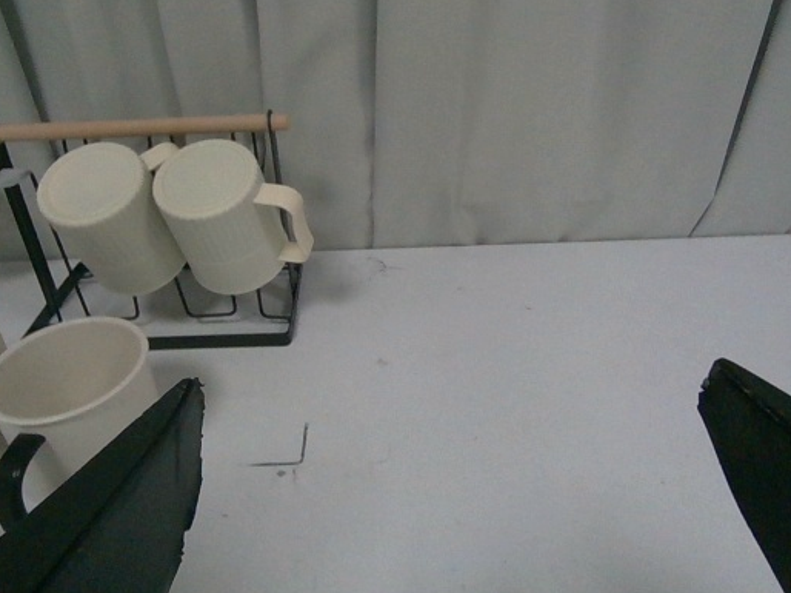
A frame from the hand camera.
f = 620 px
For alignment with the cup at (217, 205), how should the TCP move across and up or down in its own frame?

left 12cm, then down 11cm

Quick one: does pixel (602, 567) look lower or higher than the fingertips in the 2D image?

lower

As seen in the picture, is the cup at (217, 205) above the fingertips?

yes

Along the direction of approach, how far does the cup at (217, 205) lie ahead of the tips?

around 29cm

